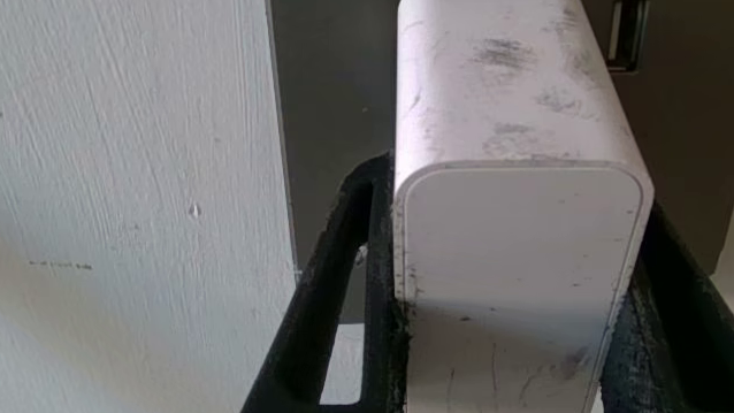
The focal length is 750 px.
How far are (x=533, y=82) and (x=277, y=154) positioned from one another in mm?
65

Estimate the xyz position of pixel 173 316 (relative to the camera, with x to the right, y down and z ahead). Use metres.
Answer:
(-0.042, 0.025, 0.171)

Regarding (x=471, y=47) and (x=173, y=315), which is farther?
(x=173, y=315)

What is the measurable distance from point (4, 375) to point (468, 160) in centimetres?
14.3

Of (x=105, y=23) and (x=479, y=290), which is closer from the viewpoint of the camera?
(x=479, y=290)

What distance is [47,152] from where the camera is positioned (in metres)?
0.153

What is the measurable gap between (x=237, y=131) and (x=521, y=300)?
0.071 metres

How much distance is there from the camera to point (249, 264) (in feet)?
0.534

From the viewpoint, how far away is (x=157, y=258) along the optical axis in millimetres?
164

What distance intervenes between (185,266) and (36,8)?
0.058m

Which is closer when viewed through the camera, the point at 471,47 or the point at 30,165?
the point at 471,47

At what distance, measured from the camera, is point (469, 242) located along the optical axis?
9.4 cm

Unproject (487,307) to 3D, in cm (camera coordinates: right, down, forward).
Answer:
(1.7, 1.4, 10.1)

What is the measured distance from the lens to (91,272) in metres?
0.167

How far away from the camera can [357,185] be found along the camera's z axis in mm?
121

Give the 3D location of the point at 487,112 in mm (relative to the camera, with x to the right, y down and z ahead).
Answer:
(15, -12, 94)

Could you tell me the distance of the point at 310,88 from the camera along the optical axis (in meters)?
0.134

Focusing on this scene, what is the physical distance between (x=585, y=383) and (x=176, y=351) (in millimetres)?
100

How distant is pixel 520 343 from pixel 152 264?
0.090 metres

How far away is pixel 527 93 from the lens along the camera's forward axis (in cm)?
9.7

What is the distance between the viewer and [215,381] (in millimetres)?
180
